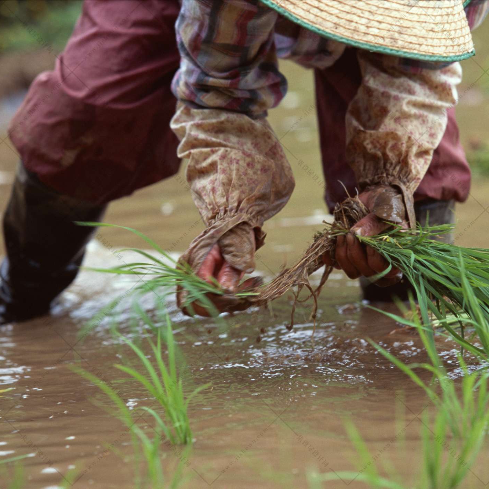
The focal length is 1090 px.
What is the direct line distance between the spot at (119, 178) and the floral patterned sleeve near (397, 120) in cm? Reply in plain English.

About 37.5 centimeters apart.

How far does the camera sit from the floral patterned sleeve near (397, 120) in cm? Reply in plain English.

About 99.8 centimeters from the camera.

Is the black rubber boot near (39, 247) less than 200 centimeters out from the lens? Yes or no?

yes

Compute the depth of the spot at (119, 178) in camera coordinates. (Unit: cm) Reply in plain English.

Close to 123.1 centimeters.

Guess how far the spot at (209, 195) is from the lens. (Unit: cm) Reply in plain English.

The camera is 96.6 centimeters from the spot at (209, 195).

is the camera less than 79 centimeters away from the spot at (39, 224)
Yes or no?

no

